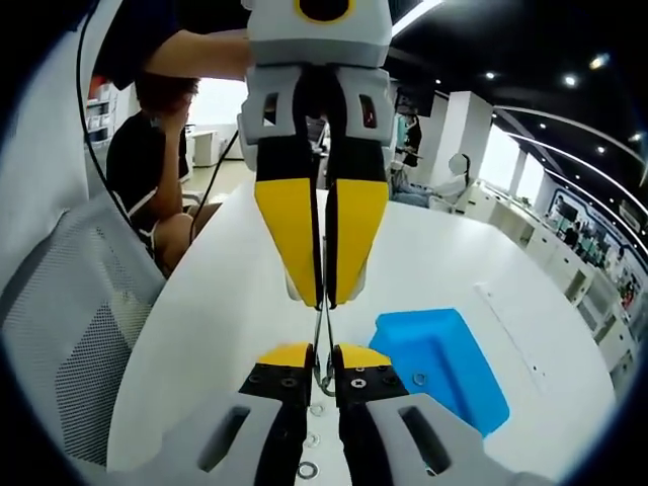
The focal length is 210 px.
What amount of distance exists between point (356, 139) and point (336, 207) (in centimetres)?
3.4

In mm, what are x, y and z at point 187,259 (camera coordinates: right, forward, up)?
(-225, 300, -20)

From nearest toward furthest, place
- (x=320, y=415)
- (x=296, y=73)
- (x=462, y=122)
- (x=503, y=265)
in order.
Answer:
1. (x=296, y=73)
2. (x=320, y=415)
3. (x=503, y=265)
4. (x=462, y=122)

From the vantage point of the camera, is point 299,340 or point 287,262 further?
point 299,340

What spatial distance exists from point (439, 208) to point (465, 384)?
6.535 ft

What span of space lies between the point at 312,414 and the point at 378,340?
0.103 metres

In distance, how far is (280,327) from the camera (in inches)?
9.40

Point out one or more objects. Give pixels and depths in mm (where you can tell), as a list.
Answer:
- grey mesh chair [72,334]
- blue container [446,370]: 206 mm

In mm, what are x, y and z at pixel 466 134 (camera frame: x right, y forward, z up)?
(2646, 2948, 2124)

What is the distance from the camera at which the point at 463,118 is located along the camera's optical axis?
2.845 meters

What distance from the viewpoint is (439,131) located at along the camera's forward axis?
11.698ft

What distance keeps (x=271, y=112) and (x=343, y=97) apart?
36 millimetres

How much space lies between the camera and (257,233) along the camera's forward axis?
0.406 metres

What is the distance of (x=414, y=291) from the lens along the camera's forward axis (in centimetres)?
33.7

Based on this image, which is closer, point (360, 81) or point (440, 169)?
point (360, 81)

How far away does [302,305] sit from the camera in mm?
274

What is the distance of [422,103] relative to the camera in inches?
52.07

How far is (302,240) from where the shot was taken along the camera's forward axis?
0.073 m
